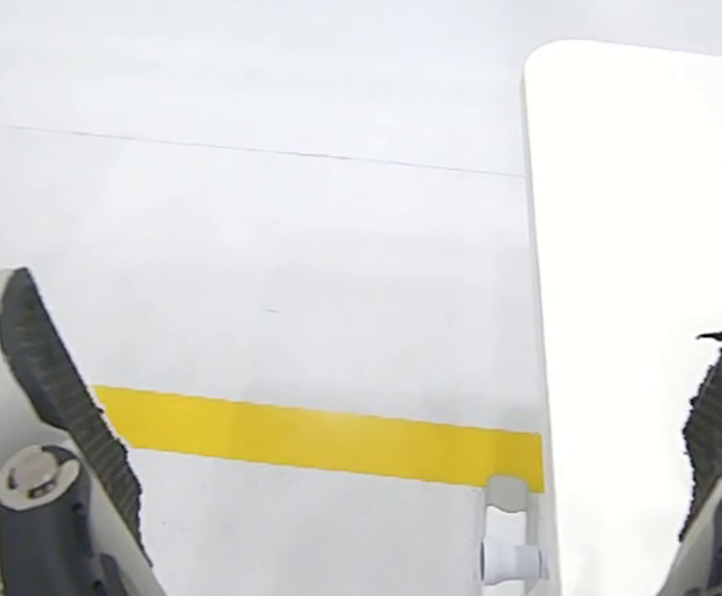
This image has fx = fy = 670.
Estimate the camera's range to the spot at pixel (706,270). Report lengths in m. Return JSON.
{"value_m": 0.35}

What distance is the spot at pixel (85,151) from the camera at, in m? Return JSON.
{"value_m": 1.38}

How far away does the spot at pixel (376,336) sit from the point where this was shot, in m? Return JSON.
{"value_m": 1.13}

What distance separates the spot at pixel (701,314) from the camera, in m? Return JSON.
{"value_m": 0.33}

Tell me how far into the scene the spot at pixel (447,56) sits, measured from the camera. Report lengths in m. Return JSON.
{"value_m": 1.61}

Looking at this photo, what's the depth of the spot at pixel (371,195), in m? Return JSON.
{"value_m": 1.32}

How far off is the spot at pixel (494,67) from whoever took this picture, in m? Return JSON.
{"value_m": 1.59}

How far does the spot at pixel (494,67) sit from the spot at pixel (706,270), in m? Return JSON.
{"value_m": 1.36}

